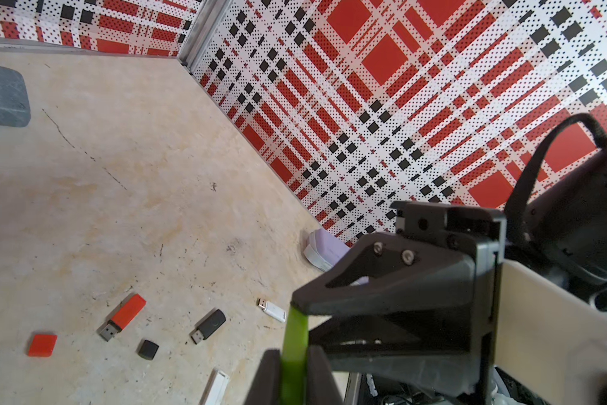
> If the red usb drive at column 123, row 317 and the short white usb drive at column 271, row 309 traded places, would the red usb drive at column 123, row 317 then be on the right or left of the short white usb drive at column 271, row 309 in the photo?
Right.
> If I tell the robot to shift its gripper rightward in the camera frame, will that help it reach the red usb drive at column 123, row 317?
No.
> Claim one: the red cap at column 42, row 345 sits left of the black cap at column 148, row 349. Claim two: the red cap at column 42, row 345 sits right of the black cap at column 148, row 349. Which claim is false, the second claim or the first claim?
The second claim.
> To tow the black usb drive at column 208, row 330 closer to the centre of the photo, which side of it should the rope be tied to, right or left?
Right.
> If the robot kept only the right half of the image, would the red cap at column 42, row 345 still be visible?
No.
